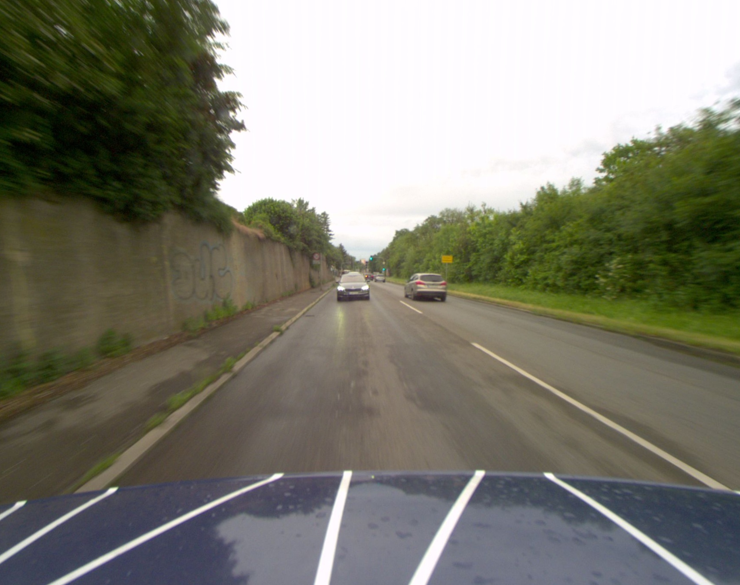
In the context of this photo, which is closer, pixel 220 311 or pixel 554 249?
pixel 220 311

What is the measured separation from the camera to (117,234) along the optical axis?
22.4 feet

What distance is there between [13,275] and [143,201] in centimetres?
331

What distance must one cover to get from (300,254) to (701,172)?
25.3m

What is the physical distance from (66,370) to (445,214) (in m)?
76.0

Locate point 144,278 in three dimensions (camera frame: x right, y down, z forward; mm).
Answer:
(-4575, -275, 7654)

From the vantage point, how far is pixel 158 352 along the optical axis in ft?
24.8

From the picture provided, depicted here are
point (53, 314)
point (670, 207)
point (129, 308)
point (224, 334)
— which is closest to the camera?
point (53, 314)

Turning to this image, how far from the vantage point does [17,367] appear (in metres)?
4.49

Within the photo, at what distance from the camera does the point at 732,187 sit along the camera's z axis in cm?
1125

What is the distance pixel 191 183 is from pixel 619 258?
16742mm

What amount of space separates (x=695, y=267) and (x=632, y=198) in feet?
14.5

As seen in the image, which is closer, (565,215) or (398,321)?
(398,321)

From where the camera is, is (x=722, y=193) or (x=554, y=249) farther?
(x=554, y=249)

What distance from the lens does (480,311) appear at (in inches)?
665

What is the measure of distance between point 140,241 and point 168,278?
48.6 inches

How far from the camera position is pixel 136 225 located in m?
7.03

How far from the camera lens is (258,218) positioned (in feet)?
73.7

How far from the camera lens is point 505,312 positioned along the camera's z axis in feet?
53.6

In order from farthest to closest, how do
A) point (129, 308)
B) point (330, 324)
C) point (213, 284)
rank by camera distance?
point (330, 324) → point (213, 284) → point (129, 308)

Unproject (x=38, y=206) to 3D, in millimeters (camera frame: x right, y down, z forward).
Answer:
(-4559, -1175, 5059)

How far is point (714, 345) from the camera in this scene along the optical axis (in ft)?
30.0

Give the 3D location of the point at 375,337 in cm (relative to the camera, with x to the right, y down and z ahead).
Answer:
(10, 110, 986)
